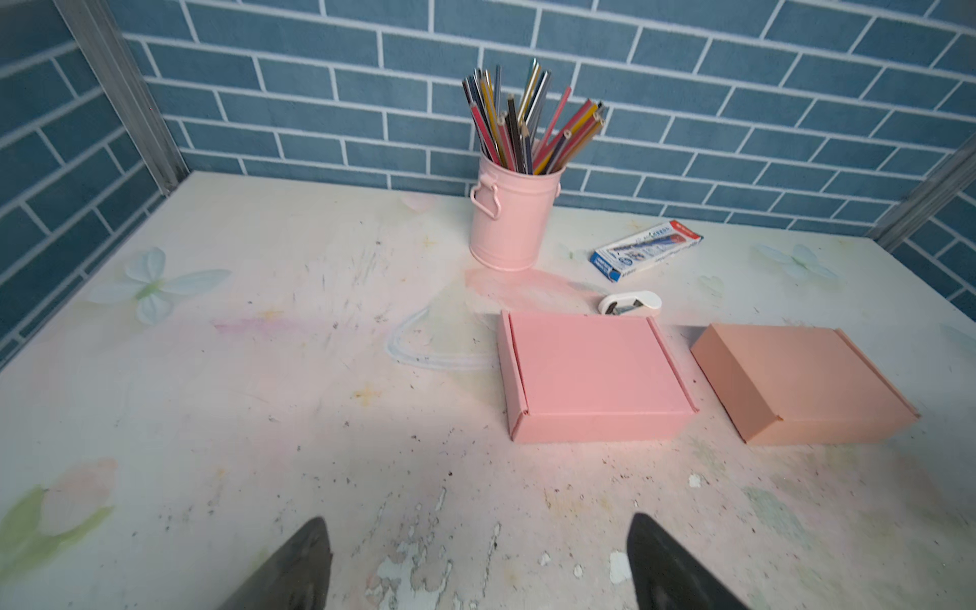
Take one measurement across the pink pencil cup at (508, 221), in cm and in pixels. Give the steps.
Real size ≈ 11.3 cm
Edge pixels: (498, 270), (519, 173)
Size in pixels = √((519 - 498)² + (270 - 173)²) = 99 px
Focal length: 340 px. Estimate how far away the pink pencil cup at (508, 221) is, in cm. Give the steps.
Depth = focal length × real size / size in pixels = 340 × 11.3 / 99 = 38.8 cm
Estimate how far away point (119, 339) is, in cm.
31.1
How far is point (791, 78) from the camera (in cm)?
46.4
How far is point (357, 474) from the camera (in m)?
0.262
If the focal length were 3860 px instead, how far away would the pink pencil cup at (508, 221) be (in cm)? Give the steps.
Depth = focal length × real size / size in pixels = 3860 × 11.3 / 99 = 440.6 cm
